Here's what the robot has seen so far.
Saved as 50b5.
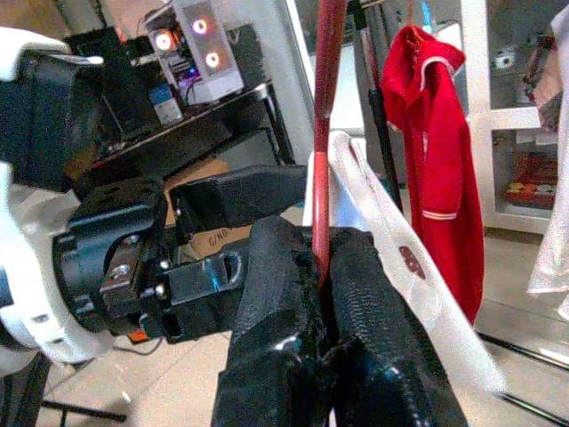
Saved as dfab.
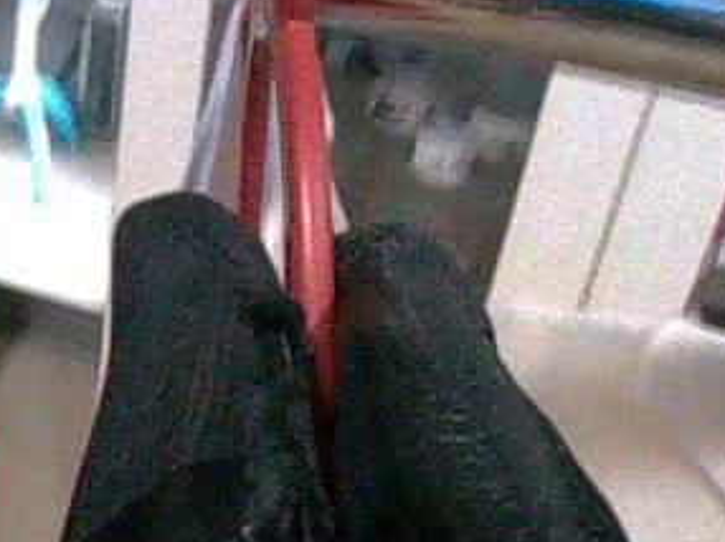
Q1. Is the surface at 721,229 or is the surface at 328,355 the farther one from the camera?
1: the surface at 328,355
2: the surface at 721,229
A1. 2

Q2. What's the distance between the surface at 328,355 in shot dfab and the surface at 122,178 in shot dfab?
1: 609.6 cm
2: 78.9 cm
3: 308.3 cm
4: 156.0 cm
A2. 2

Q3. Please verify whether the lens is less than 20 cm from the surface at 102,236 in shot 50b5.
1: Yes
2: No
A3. 1

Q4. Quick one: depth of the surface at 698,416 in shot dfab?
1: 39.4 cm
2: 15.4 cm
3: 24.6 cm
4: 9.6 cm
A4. 3

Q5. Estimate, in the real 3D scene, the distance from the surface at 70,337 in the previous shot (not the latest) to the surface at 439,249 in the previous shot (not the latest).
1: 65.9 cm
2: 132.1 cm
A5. 1

